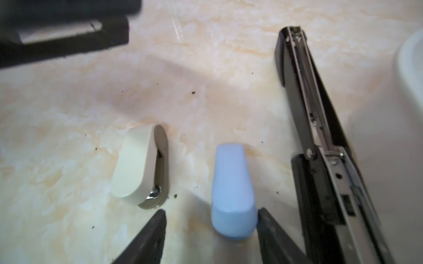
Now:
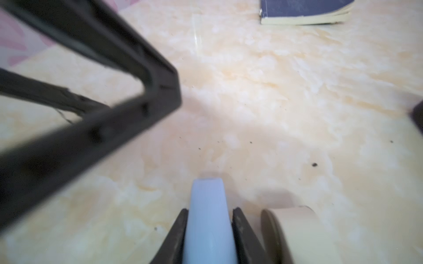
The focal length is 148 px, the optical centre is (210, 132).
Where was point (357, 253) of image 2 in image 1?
[198, 135]
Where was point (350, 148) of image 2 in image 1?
[222, 80]
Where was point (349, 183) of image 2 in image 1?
[211, 100]
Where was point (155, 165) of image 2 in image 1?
[92, 103]
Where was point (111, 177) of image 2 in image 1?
[64, 113]
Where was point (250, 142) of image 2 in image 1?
[157, 84]
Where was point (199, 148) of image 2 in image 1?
[122, 91]
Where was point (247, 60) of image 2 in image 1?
[175, 28]
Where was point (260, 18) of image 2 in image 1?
out of view
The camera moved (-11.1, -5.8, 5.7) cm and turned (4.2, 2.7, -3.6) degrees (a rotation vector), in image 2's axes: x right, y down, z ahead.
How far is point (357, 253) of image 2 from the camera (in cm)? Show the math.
Match in image 1: (198, 135)
Lens distortion: small, but non-square pixels can throw off triangulation
Depth ≈ 9.2 cm
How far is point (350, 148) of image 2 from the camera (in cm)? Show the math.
Match in image 1: (222, 80)
Lens distortion: small
With the camera's turn undone = (222, 80) rotated by (-4.2, -2.7, 3.6) degrees = (218, 93)
Disparity in x = 218 − 350 = -132 px
Pixels from centre = 218 − 210 = 8 px
Depth = (focal length × move right − pixels from centre × move ahead) / disparity = (148 × (-11.1) − 8 × 5.7) / (-132) = (-1642.8 − 45.6) / (-132) = -1688.4 / (-132) = 12.8 cm
